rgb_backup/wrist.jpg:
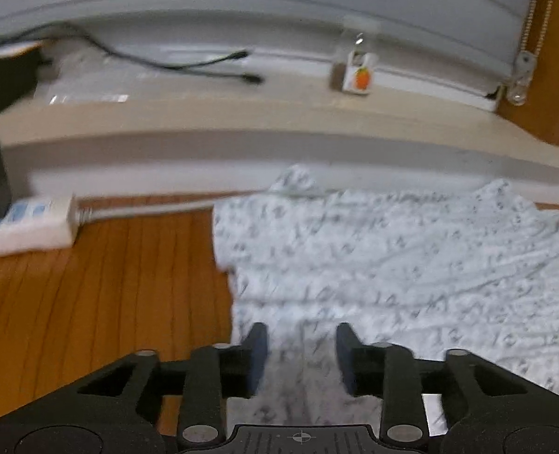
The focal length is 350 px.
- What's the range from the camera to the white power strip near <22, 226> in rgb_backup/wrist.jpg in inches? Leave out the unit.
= 9.7
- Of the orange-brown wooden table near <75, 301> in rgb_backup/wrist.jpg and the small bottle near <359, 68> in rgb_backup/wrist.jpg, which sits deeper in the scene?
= small bottle
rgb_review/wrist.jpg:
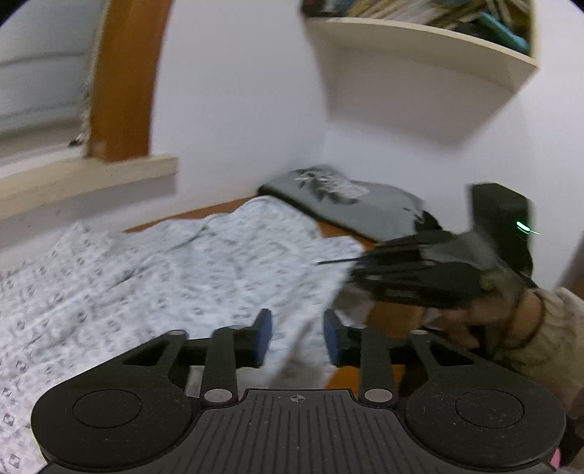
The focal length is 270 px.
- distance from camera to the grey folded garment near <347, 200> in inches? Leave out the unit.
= 22.0
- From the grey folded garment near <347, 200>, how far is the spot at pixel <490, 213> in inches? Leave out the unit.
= 15.5
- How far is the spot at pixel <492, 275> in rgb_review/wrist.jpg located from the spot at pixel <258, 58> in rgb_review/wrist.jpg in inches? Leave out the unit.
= 21.4
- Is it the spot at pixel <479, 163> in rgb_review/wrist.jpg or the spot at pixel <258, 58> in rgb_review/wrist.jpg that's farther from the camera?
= spot at pixel <479, 163> in rgb_review/wrist.jpg
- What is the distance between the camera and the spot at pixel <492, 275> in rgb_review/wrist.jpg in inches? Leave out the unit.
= 6.7
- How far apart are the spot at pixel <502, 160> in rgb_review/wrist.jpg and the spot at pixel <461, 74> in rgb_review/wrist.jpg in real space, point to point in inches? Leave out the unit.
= 10.3
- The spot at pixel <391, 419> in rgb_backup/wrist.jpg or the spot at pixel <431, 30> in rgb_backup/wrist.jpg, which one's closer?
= spot at pixel <391, 419> in rgb_backup/wrist.jpg
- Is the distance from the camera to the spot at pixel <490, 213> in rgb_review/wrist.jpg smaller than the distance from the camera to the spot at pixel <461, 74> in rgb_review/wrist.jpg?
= Yes.
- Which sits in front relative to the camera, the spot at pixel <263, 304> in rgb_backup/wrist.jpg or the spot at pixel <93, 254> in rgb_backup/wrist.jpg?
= spot at pixel <263, 304> in rgb_backup/wrist.jpg
